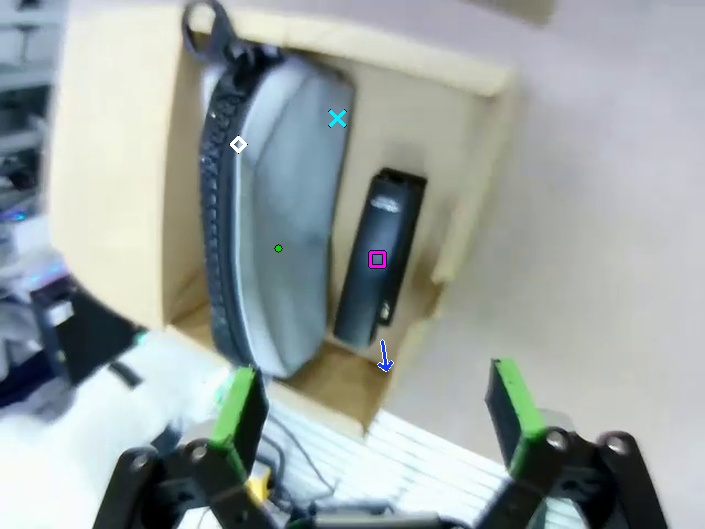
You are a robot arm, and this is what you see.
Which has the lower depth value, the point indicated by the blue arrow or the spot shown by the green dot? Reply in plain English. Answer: The spot shown by the green dot.
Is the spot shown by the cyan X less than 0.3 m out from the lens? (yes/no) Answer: yes
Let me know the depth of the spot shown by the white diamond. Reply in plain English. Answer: Roughly 0.186 m from the viewpoint.
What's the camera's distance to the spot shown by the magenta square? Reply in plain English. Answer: That's 0.237 m.
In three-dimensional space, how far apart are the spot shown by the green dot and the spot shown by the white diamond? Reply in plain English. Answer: Estimated: 0.074 m.
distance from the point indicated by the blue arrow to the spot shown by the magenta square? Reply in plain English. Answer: Roughly 0.126 m.
